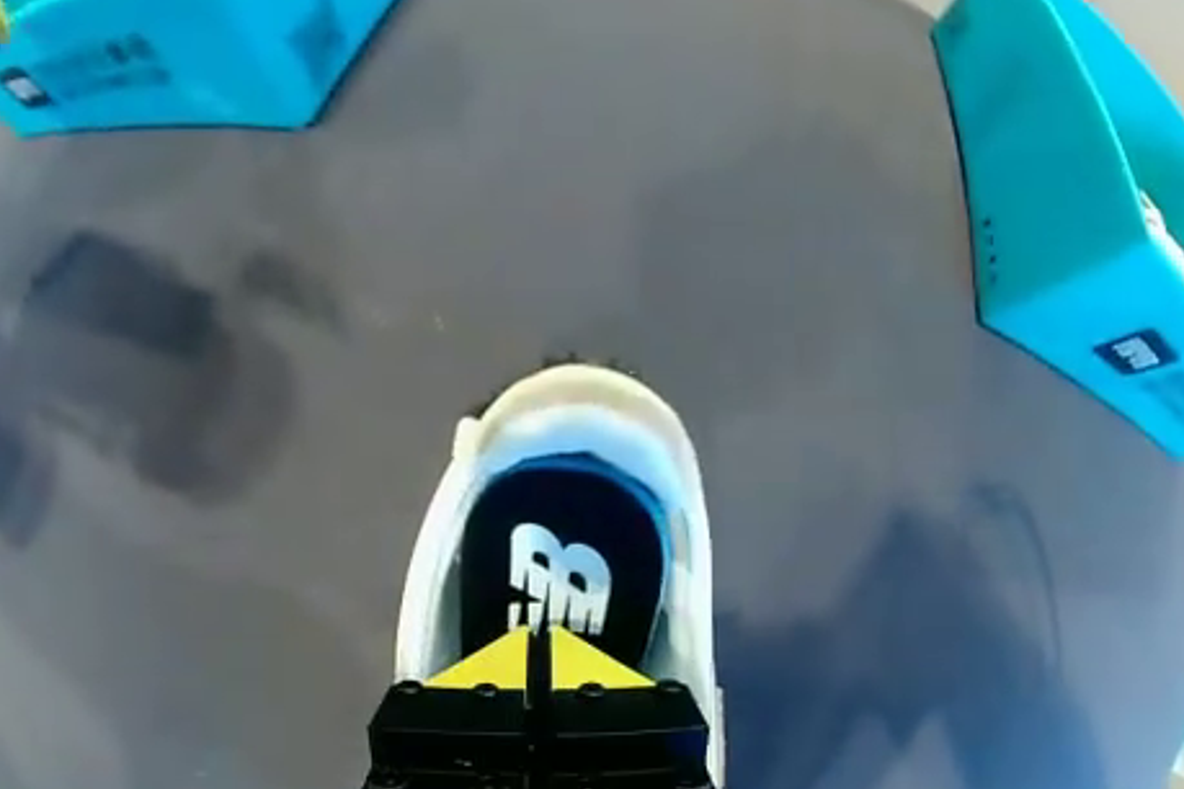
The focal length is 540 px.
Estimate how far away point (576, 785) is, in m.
0.07
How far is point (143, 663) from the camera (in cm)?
21.3
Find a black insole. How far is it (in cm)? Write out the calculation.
Pixel: (594, 537)
Opposite edges: (460, 552), (663, 567)
Size in the image = sqrt((663 - 460)^2 + (567 - 552)^2) = 204 px
True size: about 5.2 cm
Depth = focal length * true size / size in the image = 540 * 5.2 / 204 = 13.8 cm
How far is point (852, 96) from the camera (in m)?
0.27
